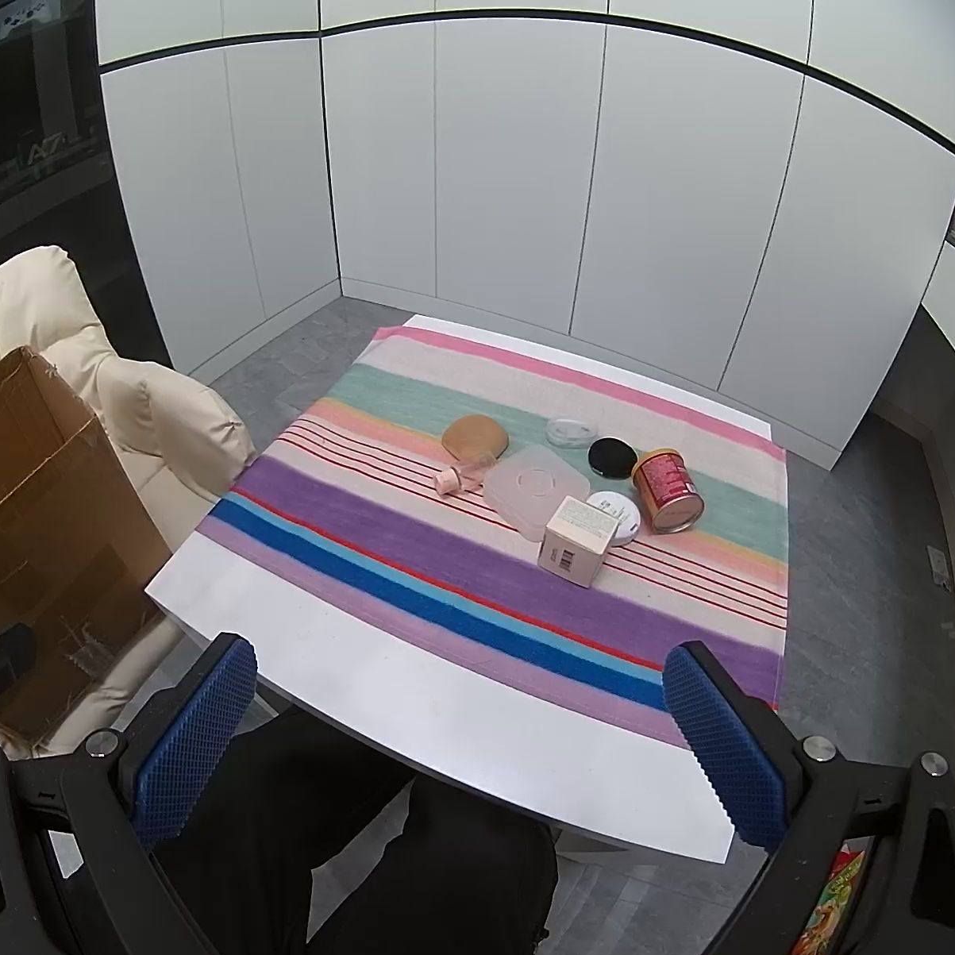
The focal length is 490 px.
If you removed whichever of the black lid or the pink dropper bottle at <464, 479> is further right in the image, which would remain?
The pink dropper bottle.
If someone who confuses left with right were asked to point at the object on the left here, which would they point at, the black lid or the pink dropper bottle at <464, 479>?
The black lid.
